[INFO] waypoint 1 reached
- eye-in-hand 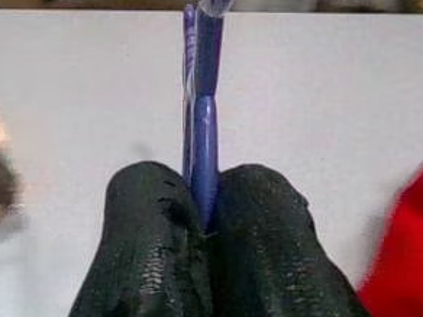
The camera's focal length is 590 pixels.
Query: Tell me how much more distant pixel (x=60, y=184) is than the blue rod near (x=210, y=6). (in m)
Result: Approximately 0.281 m.
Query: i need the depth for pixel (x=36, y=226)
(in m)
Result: Approximately 0.326 m.
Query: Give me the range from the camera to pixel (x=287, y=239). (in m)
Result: Approximately 0.075 m.
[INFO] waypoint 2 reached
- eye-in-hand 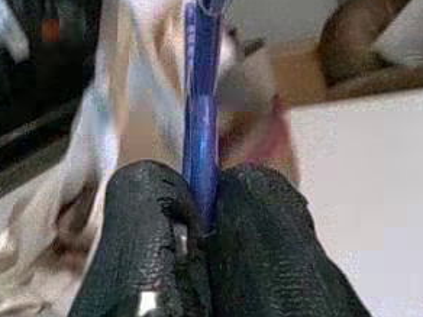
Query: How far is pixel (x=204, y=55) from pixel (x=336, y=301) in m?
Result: Approximately 0.047 m.
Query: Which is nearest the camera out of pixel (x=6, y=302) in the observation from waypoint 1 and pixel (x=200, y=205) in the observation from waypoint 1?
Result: Pixel (x=200, y=205) in the observation from waypoint 1.
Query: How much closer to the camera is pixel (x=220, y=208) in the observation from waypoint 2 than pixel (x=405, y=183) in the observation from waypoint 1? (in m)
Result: 0.278 m.
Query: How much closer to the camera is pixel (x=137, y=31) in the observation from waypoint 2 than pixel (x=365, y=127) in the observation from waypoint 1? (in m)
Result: 0.121 m.
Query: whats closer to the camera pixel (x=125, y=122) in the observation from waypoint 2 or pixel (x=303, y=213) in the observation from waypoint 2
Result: Pixel (x=303, y=213) in the observation from waypoint 2.
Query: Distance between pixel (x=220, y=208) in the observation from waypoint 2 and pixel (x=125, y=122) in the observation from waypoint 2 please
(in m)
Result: Approximately 0.247 m.
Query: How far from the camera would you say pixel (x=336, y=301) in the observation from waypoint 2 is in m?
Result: Approximately 0.067 m.
